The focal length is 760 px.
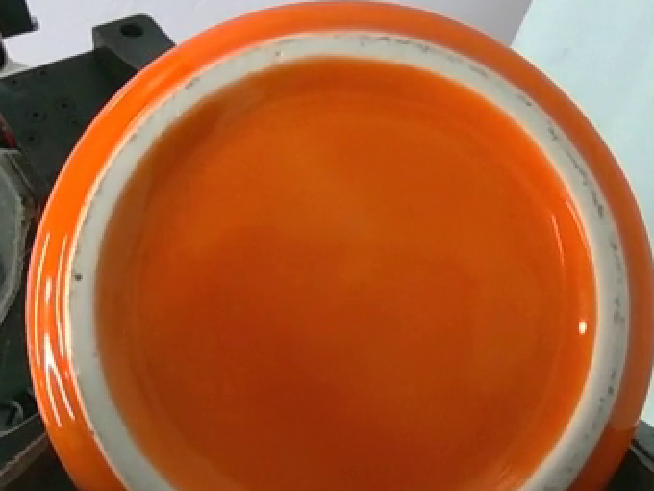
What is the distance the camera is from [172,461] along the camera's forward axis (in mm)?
91

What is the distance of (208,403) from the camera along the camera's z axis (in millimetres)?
96

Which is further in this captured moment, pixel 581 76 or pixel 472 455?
pixel 581 76

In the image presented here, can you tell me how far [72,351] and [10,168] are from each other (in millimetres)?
80

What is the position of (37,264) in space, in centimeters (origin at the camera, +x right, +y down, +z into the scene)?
(-3.7, 0.3, 9.7)

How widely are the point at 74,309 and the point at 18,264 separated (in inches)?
3.29

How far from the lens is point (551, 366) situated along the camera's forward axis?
9.7cm

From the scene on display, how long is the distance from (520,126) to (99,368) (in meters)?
0.06

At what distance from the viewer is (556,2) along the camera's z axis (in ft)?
2.12

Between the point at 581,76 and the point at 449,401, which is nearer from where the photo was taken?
the point at 449,401

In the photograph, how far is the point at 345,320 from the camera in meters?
0.10

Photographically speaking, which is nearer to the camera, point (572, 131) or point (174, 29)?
point (572, 131)

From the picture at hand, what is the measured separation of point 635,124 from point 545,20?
0.21m

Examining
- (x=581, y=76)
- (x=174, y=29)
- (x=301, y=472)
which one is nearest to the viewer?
(x=301, y=472)

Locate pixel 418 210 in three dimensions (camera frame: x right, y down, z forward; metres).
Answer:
(0.012, -0.004, 0.101)

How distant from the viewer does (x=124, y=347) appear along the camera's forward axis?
0.310 feet

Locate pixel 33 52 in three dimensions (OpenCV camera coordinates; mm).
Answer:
(-261, -170, 691)

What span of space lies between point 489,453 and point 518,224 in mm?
30

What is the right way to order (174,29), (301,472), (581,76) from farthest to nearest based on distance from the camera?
(174,29) → (581,76) → (301,472)

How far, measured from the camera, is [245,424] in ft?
0.31

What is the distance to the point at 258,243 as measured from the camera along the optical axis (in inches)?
3.94

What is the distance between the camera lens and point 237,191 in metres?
0.10
